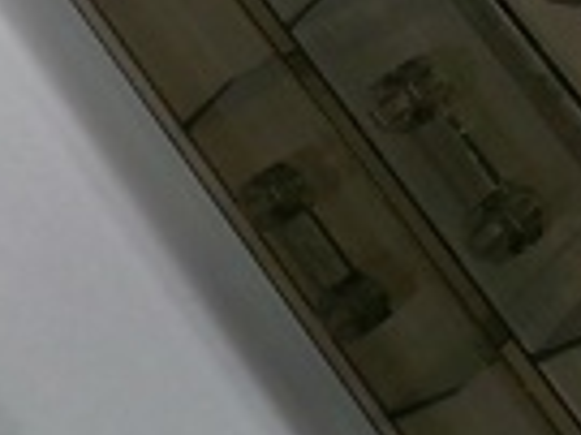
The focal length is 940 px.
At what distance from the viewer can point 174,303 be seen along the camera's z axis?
177mm

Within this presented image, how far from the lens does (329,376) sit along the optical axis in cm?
19.2

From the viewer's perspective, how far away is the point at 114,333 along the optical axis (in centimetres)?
16.6

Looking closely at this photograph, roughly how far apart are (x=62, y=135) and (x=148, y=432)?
2.35 inches

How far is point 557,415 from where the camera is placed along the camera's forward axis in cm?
17.2

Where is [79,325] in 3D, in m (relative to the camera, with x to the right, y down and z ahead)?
(-0.037, 0.019, 0.162)

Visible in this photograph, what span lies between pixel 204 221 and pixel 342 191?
0.03 meters

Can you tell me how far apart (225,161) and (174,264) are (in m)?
0.02

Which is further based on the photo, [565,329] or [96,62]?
[96,62]

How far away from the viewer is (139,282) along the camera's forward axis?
0.571ft

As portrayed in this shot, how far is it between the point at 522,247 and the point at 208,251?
0.06m

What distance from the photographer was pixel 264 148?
0.603 ft

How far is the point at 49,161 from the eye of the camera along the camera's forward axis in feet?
0.57

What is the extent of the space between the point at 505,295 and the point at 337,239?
0.103 ft

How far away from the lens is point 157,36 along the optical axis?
18.8cm

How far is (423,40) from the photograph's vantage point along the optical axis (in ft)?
0.52

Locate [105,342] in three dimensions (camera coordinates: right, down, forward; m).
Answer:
(-0.033, 0.022, 0.164)

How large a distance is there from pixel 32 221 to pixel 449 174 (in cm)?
7.2

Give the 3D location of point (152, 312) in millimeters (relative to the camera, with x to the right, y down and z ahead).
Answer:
(-26, 18, 173)
